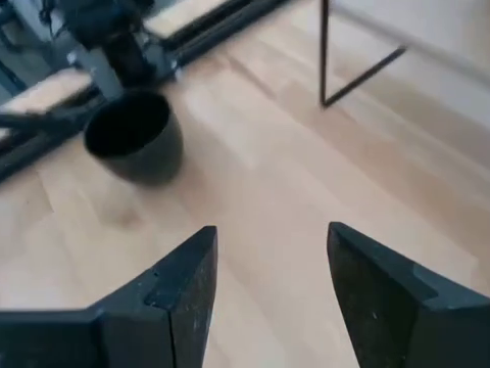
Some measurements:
Operator: Is the black mug on the left or right of the gripper as seen in the photo?
Robot: Left
Operator: Suppose you drive the end effector forward by 200 millimetres. Would you still come up short of the black mug? Return a boolean.
Robot: True
